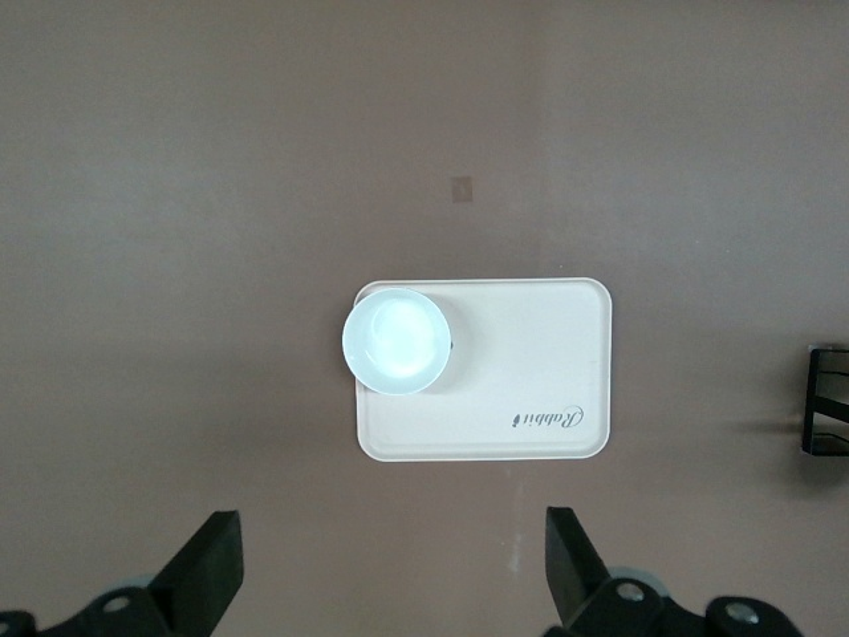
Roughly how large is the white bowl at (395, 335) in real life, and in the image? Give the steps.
Real span: about 11.8 cm
Edges: (342, 341), (450, 341)
Span in pixels = 450 - 342 = 108 px
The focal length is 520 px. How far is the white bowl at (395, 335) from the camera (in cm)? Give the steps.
Distance from the camera = focal length * real span / span in pixels = 520 * 11.8 / 108 = 56.8 cm
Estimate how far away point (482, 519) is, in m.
0.640
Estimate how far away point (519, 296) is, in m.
0.612
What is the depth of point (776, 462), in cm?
63.2
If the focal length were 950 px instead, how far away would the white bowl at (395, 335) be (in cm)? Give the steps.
Distance from the camera = focal length * real span / span in pixels = 950 * 11.8 / 108 = 103.8 cm
